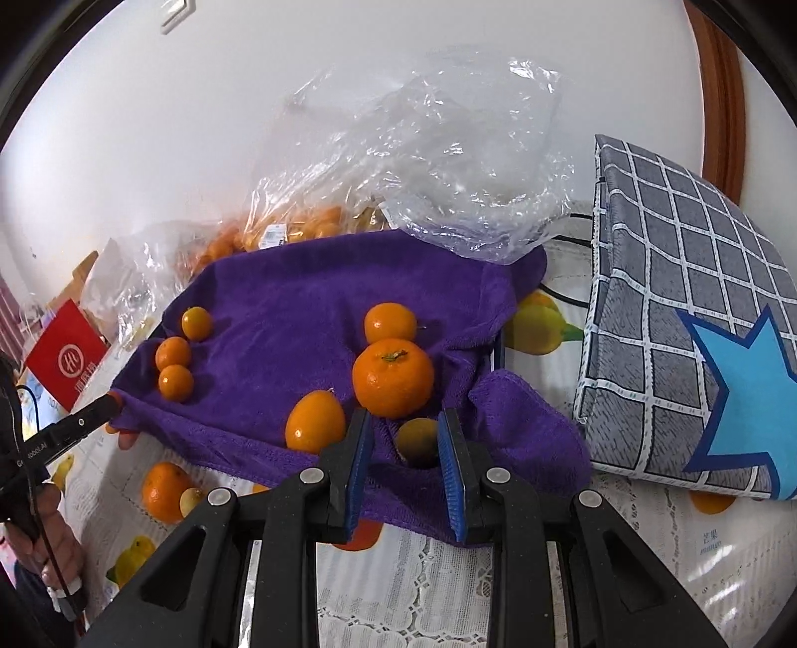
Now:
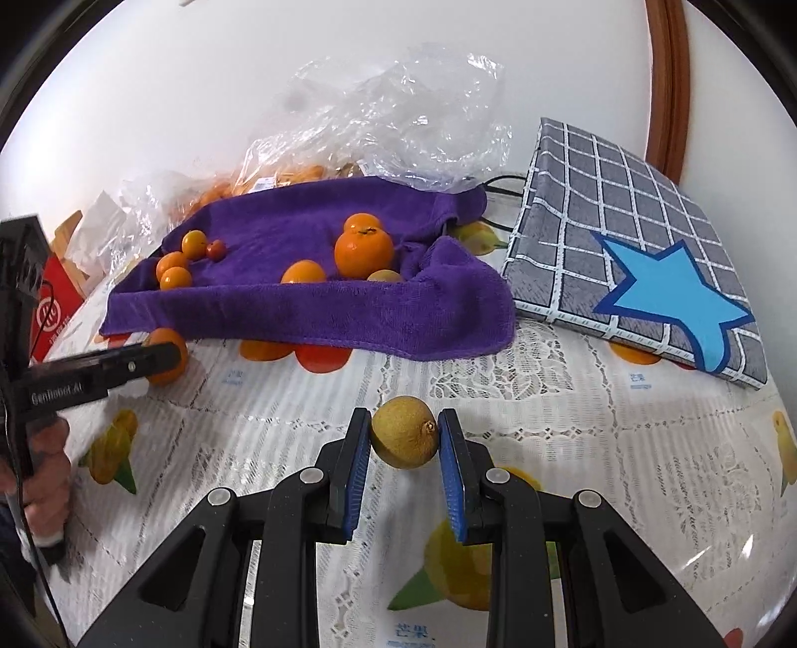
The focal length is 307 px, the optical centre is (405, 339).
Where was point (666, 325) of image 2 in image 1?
[754, 469]
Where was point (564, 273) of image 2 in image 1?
[655, 405]
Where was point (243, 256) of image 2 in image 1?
[249, 346]
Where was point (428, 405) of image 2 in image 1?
[473, 604]
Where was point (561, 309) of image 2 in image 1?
[647, 471]
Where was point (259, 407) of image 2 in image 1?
hidden
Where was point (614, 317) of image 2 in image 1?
[704, 473]
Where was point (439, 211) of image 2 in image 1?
[491, 302]
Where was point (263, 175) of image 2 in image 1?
[273, 220]
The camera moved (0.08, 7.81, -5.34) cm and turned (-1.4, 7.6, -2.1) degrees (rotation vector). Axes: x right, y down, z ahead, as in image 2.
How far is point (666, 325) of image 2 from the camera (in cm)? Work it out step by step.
In image 1: (754, 469)
Lens distortion: too large to triangulate
Depth by eye ≈ 13.9 cm
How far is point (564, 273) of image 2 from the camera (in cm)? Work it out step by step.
In image 1: (655, 405)
Lens distortion: too large to triangulate
Depth by eye ≈ 18.3 cm
